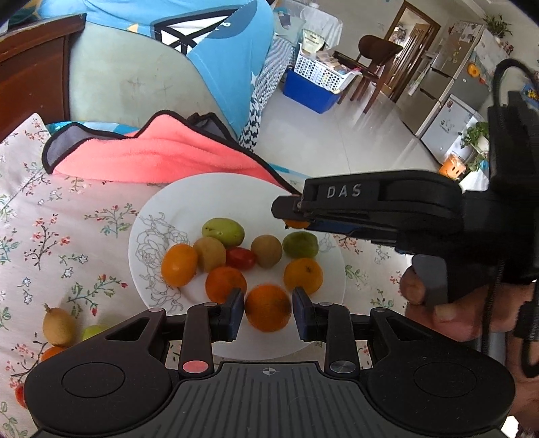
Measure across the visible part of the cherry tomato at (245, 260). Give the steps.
Physical size ≈ 2.7 cm
Edges: (226, 255), (256, 263)
Size in the image = √((256 − 226)² + (263 − 255)²) = 31 px
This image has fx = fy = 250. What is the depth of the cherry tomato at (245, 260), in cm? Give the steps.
Distance = focal length × physical size ÷ size in the image = 250 × 2.7 ÷ 31 = 21.8 cm
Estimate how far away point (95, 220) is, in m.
0.201
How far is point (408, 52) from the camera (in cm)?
312.6
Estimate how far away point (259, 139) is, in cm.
105.6
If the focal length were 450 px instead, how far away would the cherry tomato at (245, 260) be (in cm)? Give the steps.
Distance = focal length × physical size ÷ size in the image = 450 × 2.7 ÷ 31 = 39.2 cm
